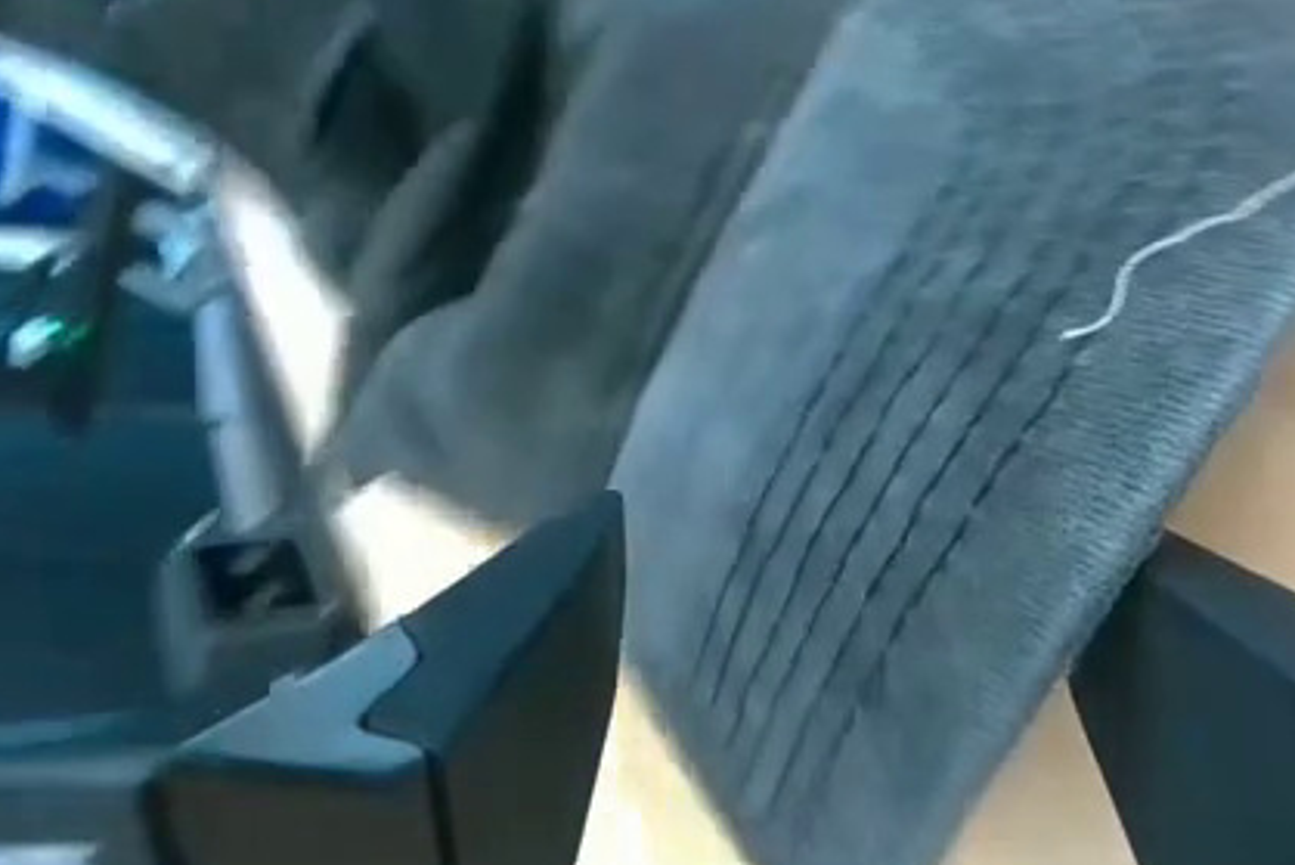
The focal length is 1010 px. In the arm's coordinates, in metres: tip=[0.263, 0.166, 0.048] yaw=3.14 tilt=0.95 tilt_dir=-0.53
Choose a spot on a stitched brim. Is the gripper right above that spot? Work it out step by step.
Stitched brim: at (999, 441)
Where the gripper would land: (868, 549)
Offset right in the picture ≈ 0.014 m
Offset up in the picture ≈ 0.011 m
Picture right, in the arm's axes = (cos(yaw), sin(yaw)) = (cos(3.14), sin(3.14)) = (-1.000, 0.002)
Picture up, in the arm's axes = (-sin(yaw), cos(yaw)) = (-0.002, -1.000)
Move = offset right × picture right + offset up × picture up = 0.014 × (-1.000, 0.002) + 0.011 × (-0.002, -1.000) = (-0.014, -0.011) m
Target = tip + move = (0.263, 0.166) + (-0.014, -0.011) = (0.249, 0.155) m
Length of the move = √((-0.014)² + (-0.011)²) = 0.018 m
Lined up (within 0.02 m)? 0.018 < 0.02, so yes
